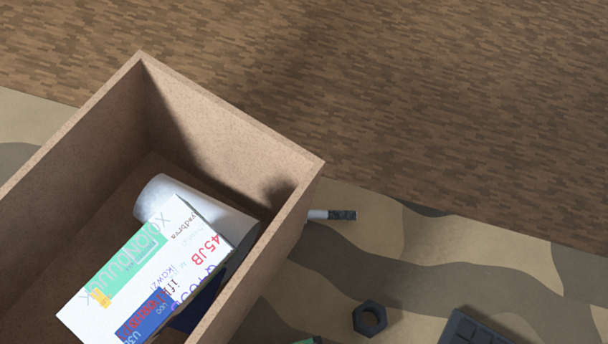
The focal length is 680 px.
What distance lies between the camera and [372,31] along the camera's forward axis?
2.06 metres

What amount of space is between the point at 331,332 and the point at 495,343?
0.17m

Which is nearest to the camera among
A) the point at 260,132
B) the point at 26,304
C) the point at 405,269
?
the point at 260,132

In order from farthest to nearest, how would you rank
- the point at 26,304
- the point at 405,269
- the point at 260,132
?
the point at 405,269
the point at 26,304
the point at 260,132

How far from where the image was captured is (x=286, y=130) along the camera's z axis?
1847mm

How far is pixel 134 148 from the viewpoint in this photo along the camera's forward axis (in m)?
0.72

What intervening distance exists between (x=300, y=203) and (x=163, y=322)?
0.15 m

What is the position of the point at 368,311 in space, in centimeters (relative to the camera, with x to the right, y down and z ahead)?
(6.7, 14.5, 71.1)

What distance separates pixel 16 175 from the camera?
54.8 centimetres

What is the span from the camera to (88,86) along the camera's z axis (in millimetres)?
1828

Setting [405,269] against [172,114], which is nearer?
[172,114]

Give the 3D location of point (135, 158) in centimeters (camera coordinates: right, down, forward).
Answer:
(-18.2, -1.4, 73.4)

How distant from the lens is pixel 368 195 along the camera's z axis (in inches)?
30.59

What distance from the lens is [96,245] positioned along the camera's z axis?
2.304ft

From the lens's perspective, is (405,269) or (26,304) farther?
(405,269)

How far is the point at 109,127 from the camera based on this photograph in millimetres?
637

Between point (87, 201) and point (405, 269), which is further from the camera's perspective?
point (405, 269)

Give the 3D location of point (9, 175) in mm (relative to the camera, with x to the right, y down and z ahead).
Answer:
(-315, 4, 729)

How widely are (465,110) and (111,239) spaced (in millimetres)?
1442

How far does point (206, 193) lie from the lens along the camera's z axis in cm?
74.7

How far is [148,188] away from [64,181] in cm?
8.3

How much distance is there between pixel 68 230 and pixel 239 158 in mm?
188

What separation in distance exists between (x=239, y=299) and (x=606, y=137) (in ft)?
5.56
